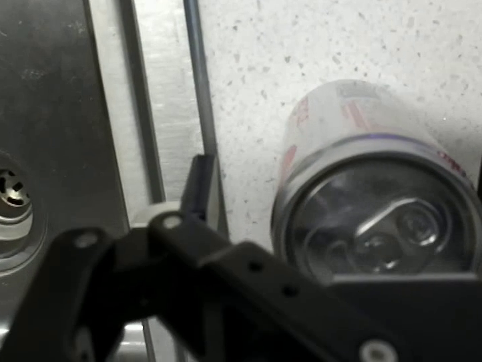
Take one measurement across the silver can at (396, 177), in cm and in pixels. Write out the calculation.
Actual span ≈ 5.0 cm
Endpoints: (279, 183), (466, 175)
Span in the image = sqrt((466 - 279)^2 + (183 - 175)^2) = 187 px
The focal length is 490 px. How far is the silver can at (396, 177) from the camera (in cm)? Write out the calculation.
Depth = focal length * actual span / span in the image = 490 * 5.0 / 187 = 13.1 cm
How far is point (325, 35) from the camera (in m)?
0.220
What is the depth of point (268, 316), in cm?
8.1
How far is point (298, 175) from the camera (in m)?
0.132
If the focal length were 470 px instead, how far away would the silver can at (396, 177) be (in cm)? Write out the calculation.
Depth = focal length * actual span / span in the image = 470 * 5.0 / 187 = 12.6 cm
